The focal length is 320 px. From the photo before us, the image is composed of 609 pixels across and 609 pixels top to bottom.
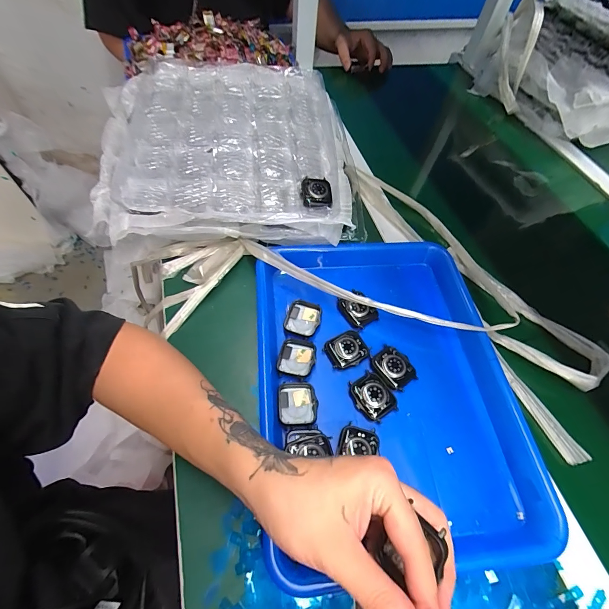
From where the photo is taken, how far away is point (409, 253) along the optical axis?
0.42 meters

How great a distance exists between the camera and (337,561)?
17.6 centimetres

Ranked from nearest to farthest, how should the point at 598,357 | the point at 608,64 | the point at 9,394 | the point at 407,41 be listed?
the point at 9,394 → the point at 598,357 → the point at 608,64 → the point at 407,41

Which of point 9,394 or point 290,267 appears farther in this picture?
point 290,267

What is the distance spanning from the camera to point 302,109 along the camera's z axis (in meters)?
0.48

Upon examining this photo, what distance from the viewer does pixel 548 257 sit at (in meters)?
0.75

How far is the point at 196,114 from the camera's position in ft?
1.47

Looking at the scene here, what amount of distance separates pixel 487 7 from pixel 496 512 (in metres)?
0.92

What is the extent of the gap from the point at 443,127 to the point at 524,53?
0.904ft

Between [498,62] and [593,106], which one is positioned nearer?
[593,106]

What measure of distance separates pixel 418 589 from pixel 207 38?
871 millimetres

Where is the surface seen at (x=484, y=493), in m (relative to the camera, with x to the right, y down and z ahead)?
(0.167, 0.174, 0.298)

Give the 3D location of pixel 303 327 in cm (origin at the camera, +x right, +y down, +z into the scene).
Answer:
(-0.1, 2.6, 37.0)

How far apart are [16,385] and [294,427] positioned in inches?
9.12

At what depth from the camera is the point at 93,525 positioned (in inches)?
13.91

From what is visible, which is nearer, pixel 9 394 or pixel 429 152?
pixel 9 394

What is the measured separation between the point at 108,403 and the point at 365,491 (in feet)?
0.79

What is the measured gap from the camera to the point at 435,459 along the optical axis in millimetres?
311

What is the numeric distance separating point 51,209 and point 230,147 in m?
1.14

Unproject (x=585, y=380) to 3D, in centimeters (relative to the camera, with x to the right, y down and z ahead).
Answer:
(30.0, 8.2, 34.5)

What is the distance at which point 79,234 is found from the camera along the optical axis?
52.40 inches

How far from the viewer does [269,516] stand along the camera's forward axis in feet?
0.63

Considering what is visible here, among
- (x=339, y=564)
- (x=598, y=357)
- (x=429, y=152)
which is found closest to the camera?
(x=339, y=564)
